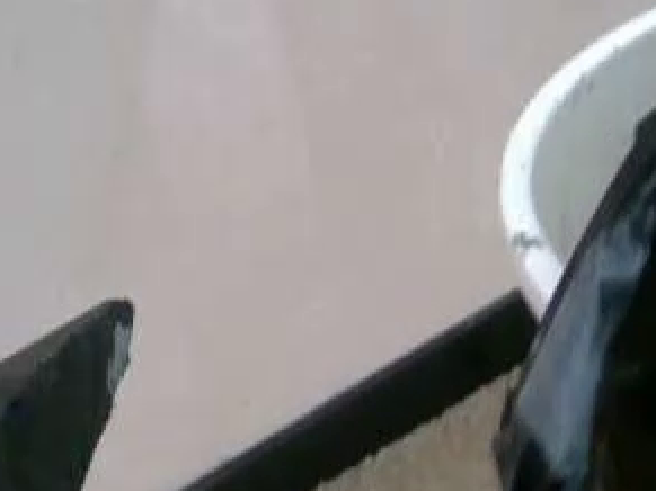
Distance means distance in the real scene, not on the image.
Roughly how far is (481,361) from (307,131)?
0.723 feet

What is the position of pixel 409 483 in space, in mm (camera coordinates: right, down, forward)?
(65, 141, 567)

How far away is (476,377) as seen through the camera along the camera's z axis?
617 millimetres

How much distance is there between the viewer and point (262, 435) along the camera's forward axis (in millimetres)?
565

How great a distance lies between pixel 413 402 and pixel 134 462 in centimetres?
22.6

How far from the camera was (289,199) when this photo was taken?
52.6 cm

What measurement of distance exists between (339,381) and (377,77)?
18.0 cm

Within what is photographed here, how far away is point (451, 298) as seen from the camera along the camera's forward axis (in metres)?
0.598

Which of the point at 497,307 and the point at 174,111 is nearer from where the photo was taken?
the point at 174,111

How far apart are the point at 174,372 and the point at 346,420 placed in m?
0.143

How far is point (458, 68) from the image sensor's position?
54.8 centimetres

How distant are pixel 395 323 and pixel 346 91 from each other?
0.148 m

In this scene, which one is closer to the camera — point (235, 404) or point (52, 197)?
point (52, 197)

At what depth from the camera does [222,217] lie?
0.511 meters

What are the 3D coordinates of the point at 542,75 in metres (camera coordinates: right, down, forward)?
(0.169, -0.100, 0.575)

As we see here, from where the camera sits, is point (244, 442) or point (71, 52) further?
point (244, 442)

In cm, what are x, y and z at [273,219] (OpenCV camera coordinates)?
(-3.8, -1.3, 52.5)

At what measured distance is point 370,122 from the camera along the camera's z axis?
534 mm

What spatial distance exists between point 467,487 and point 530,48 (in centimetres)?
25.8

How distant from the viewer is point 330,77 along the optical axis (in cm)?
51.5

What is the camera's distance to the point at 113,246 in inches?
19.20
